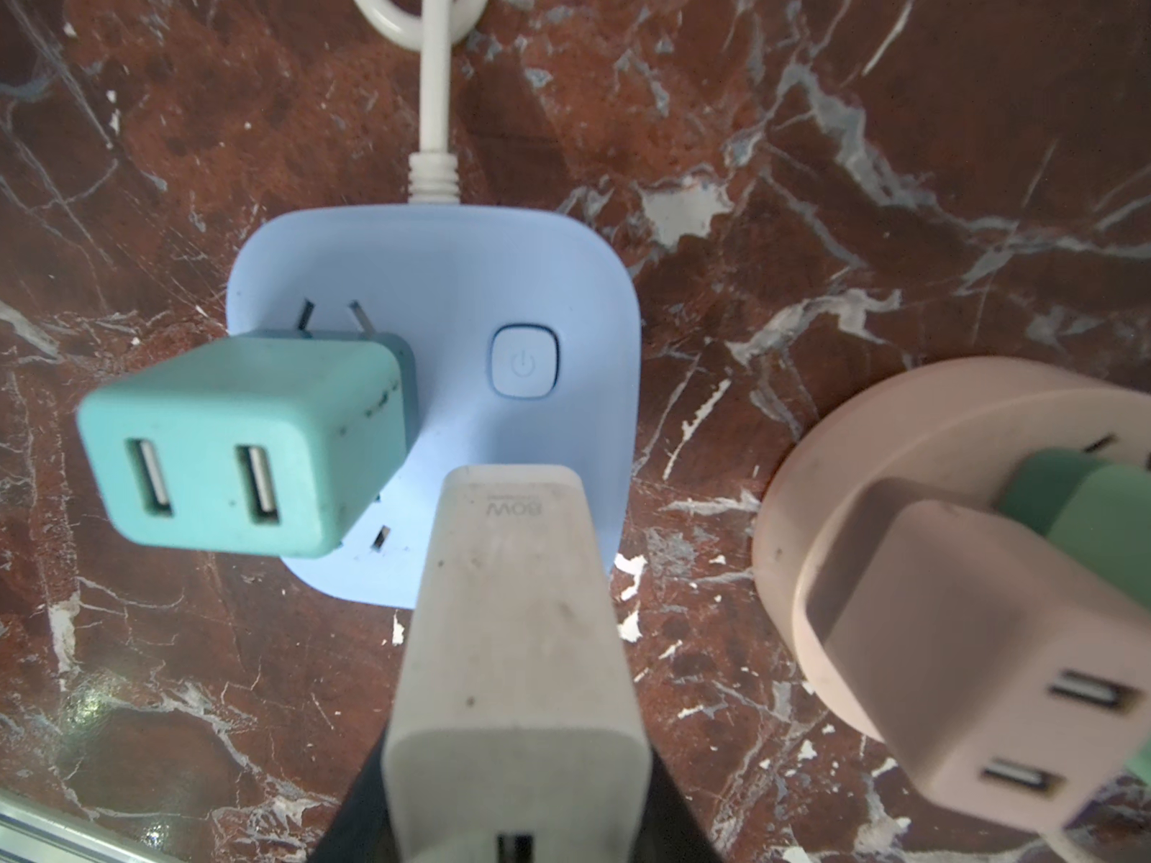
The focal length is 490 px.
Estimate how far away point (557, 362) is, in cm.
10.9
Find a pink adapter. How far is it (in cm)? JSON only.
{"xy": [987, 658], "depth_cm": 7.6}
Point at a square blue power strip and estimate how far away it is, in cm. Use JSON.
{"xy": [455, 284], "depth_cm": 10.6}
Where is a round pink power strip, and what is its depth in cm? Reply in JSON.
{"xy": [881, 418], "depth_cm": 12.1}
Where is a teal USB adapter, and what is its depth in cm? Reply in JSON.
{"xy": [239, 464], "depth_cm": 7.2}
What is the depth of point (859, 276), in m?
0.125
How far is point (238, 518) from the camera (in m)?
0.075
